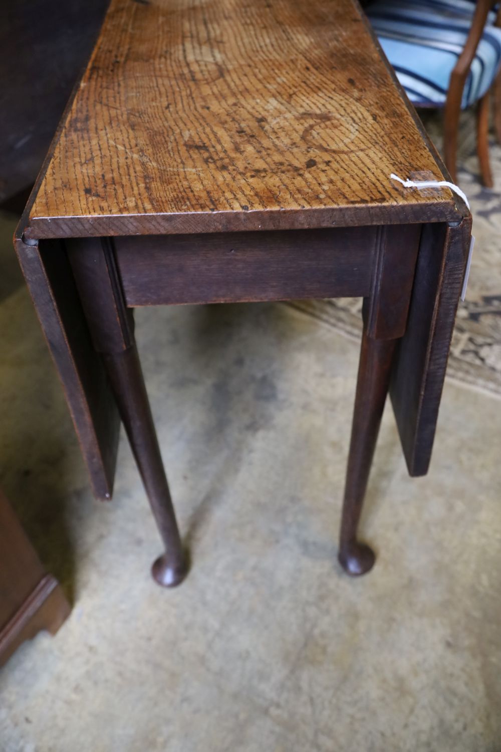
Which object lies further away from the lens, the white string tie or the tapered table leg @ (126, 388)?
(A) the white string tie
(B) the tapered table leg
=> (B)
Which object lies further away from the lens, the table apron or the surface at (210, 619)?
(A) the table apron
(B) the surface at (210, 619)
=> (B)
Which object lies further away from the lens, the white paper auction tag or the surface at (26, 176)?
(A) the surface at (26, 176)
(B) the white paper auction tag
=> (A)
